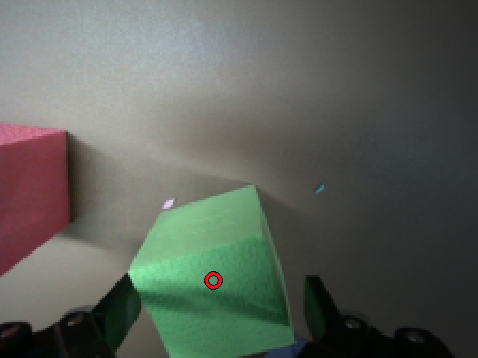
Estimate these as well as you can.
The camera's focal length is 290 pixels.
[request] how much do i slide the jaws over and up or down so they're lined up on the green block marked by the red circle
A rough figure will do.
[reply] The horizontal and vertical correction to target the green block marked by the red circle is 1 mm to the left and 25 mm up.
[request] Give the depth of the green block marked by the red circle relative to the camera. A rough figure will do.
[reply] The distance from the camera to the green block marked by the red circle is 120 mm.
